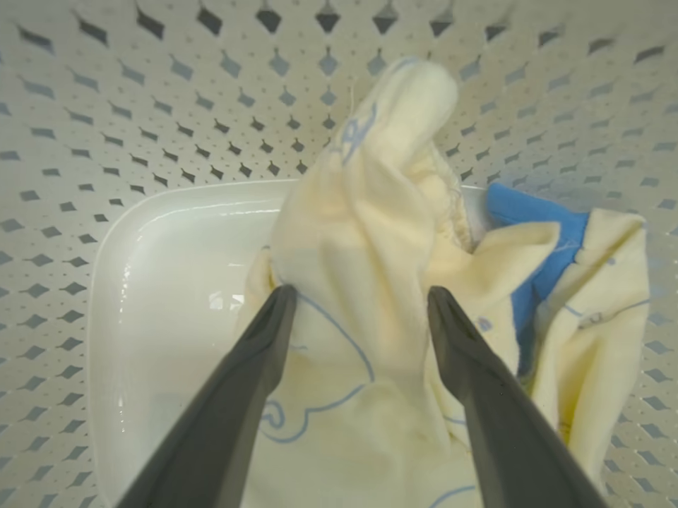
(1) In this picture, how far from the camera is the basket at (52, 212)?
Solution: About 14.4cm.
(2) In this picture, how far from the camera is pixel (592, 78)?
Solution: About 7.8cm.
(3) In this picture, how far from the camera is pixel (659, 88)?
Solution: About 7.5cm.
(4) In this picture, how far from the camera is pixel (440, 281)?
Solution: About 11.5cm.
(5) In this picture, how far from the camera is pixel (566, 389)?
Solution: About 11.8cm.
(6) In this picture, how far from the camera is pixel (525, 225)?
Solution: About 12.0cm.
